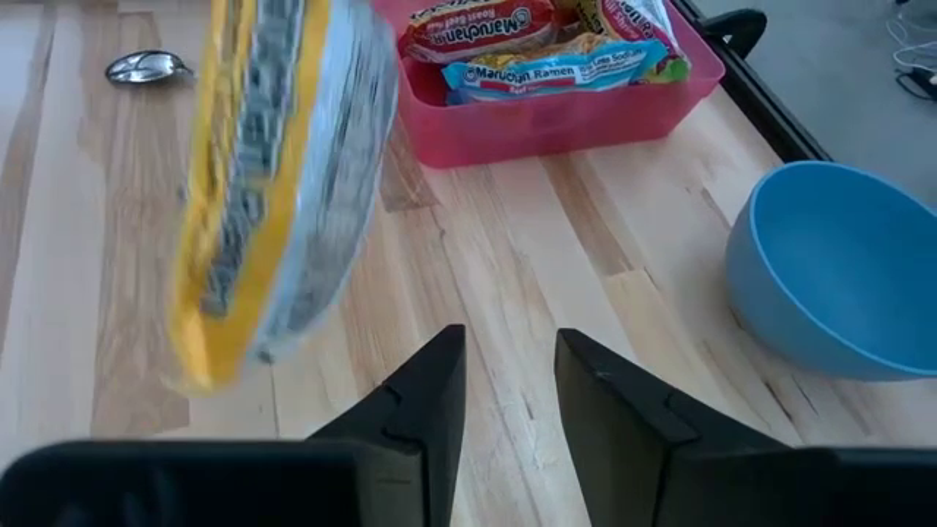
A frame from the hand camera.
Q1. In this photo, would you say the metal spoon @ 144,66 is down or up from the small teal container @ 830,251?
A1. up

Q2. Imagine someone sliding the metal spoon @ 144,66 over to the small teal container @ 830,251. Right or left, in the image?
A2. right

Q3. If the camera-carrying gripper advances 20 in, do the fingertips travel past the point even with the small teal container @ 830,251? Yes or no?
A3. yes

